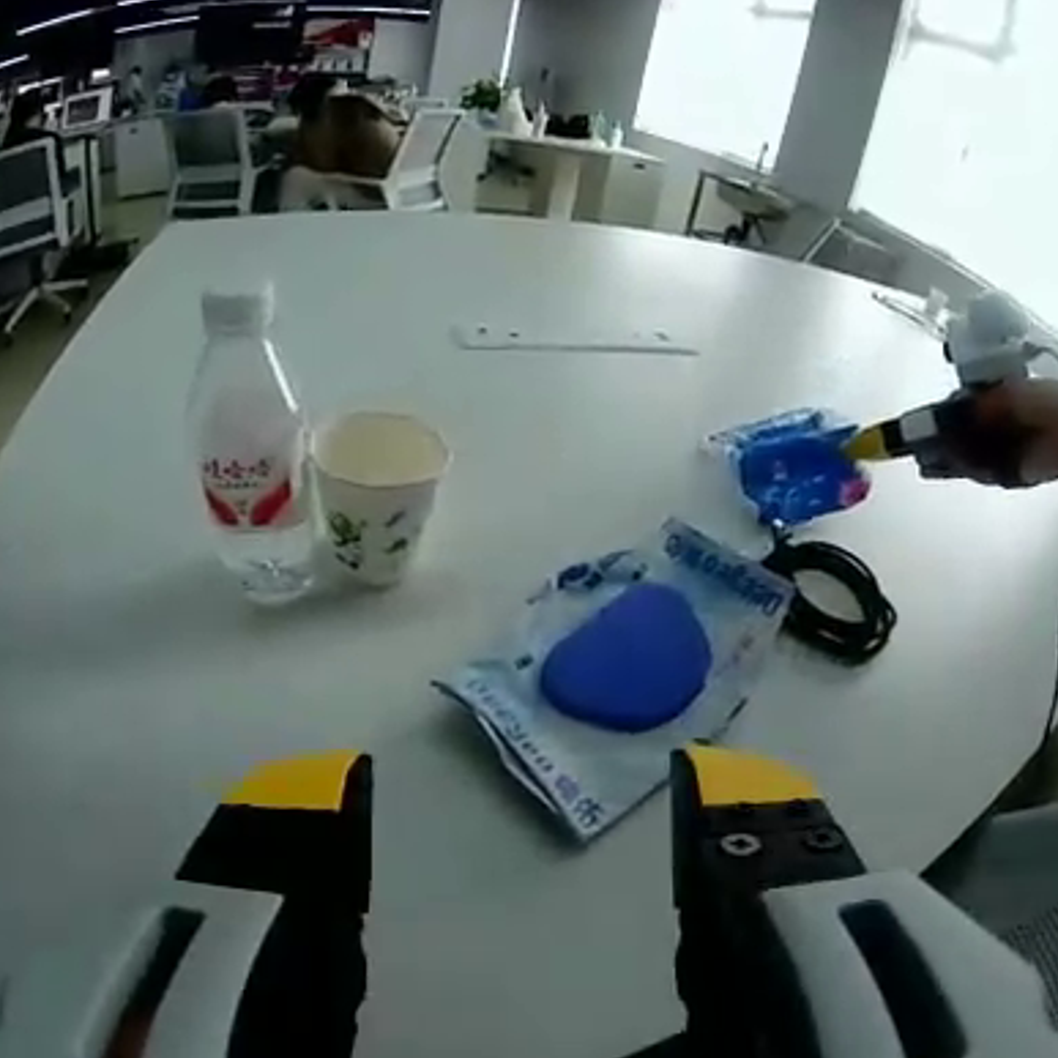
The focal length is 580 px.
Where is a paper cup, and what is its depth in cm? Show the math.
Position in the image: (375, 460)
Endpoints: (380, 414), (380, 586)
Apparent size = 586 − 414 = 172 px
True size ≈ 9.6 cm
Distance = focal length × true size ÷ apparent size = 580 × 9.6 ÷ 172 = 32.4 cm
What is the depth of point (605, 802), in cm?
23.8
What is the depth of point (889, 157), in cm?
212.1
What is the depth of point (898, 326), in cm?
109.9
